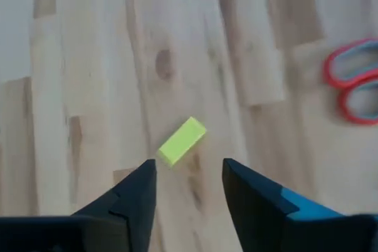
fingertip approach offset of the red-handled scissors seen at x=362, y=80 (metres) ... 0.11
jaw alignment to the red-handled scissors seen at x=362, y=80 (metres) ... 0.16 to the right / 0.03 up
